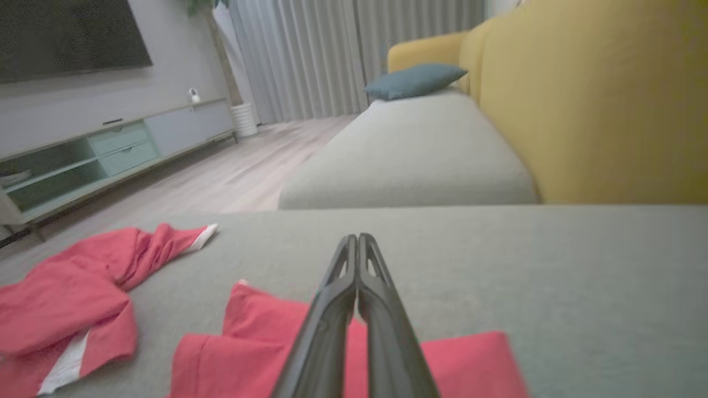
What's the depth of the folded garment at (249, 342) in this frame in centimetres? 17.0 centimetres.
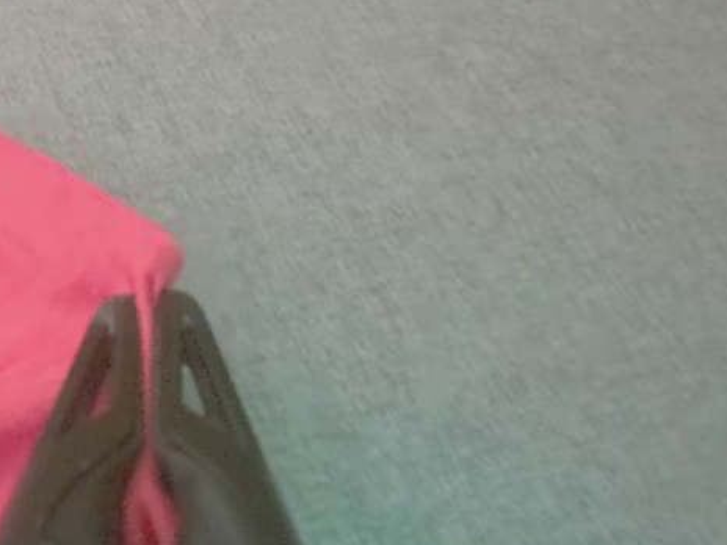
What's the depth of the spot at (447, 77) in this frame in centimetres? 22.1 centimetres.
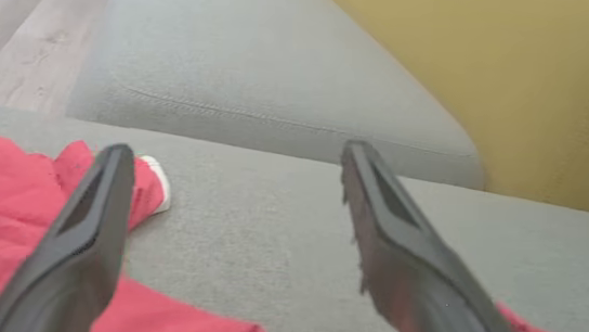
What's the depth of the spot at (414, 104) in this frame in centimetres? 78.7 centimetres.
